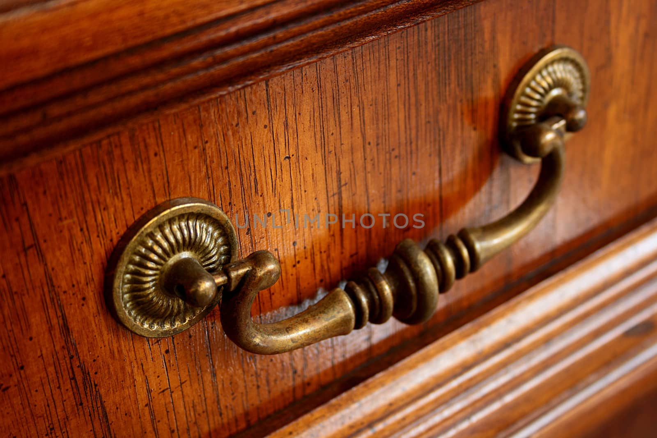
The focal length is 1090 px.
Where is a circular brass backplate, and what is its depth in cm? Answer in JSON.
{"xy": [157, 255], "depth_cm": 21.2}
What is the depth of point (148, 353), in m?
0.224
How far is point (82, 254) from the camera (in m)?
0.206
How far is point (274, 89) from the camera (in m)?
0.217
